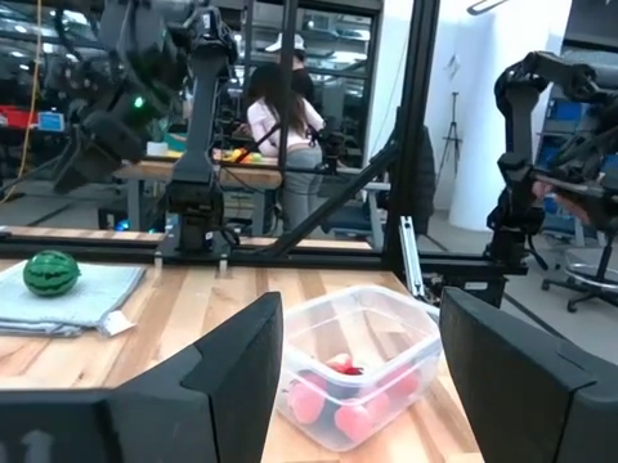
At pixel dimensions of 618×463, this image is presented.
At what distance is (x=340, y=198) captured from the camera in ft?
2.462

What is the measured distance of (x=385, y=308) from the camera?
1.511ft

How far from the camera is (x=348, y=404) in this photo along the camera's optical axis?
0.307m

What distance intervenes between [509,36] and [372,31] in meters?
1.484

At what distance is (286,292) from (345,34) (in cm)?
482.8

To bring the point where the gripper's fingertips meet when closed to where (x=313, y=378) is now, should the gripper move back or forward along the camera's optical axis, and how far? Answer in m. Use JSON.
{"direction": "forward", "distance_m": 0.211}

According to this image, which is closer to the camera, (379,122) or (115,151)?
(115,151)

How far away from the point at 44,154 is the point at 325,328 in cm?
406.8

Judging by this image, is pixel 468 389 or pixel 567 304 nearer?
pixel 468 389

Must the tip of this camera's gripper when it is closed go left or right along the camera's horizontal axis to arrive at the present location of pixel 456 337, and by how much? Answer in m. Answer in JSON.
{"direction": "right", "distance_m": 0.020}

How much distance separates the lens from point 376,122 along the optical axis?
16.294 feet

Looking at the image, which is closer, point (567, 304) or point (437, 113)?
point (567, 304)

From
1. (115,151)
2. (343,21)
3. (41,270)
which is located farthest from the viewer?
(343,21)

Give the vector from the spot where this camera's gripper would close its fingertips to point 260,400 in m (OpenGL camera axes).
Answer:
(-0.023, -0.013, 0.027)

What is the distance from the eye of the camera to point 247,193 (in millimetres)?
2129

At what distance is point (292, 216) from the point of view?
2339 millimetres

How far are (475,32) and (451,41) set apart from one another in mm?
271

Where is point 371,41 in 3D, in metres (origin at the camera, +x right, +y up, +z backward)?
(0.732, 2.215, -4.846)

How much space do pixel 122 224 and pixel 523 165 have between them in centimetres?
227.1

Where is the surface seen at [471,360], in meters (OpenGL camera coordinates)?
(0.034, -0.027, -0.086)

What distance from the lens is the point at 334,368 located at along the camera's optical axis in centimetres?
41.9

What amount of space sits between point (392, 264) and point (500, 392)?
721 millimetres

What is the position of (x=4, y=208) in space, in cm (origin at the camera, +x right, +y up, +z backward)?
(-251.0, 18.5, -348.1)

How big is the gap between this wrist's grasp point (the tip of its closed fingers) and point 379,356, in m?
0.389

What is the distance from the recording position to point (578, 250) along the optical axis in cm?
377.3

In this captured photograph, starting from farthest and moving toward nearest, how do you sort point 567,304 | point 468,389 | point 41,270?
point 567,304 → point 41,270 → point 468,389

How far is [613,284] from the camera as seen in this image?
3.175 m
